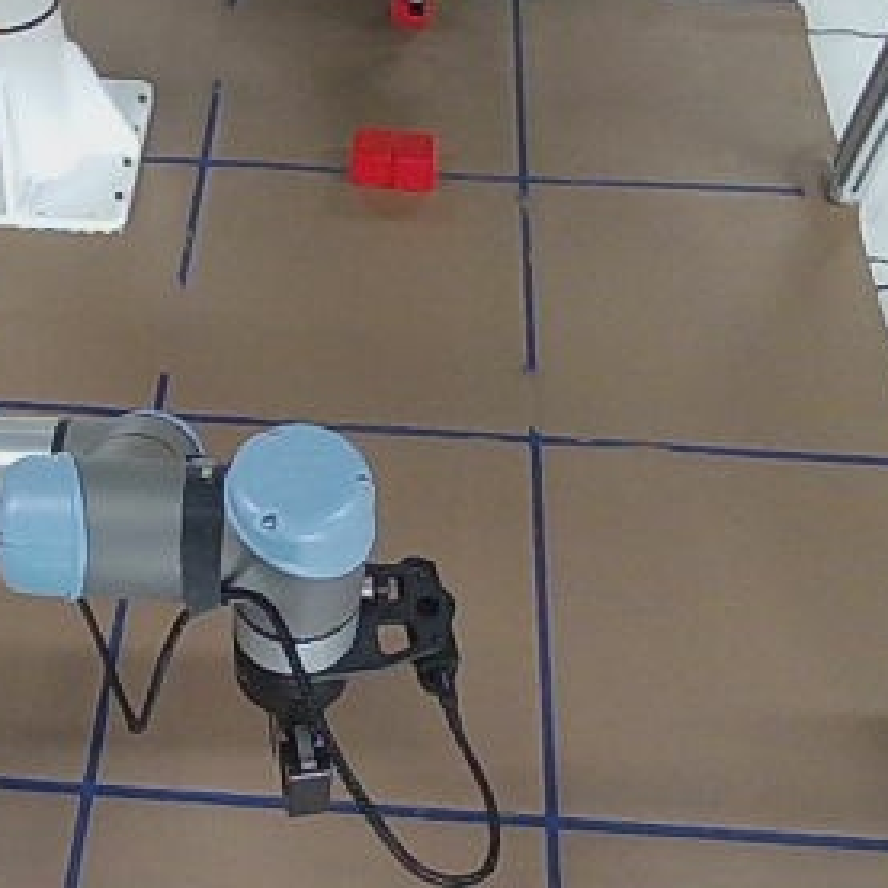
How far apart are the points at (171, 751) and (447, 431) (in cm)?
44.2
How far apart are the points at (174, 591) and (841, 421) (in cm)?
91.1
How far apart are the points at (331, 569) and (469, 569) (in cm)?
57.8
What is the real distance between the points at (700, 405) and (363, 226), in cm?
44.7
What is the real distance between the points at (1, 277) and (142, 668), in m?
0.534
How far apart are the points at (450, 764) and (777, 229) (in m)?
0.795
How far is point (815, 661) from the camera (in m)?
1.094
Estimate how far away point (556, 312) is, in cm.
134.8
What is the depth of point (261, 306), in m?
1.347
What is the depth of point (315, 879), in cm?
98.0
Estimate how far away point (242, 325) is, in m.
1.336
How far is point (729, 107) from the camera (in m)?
1.557
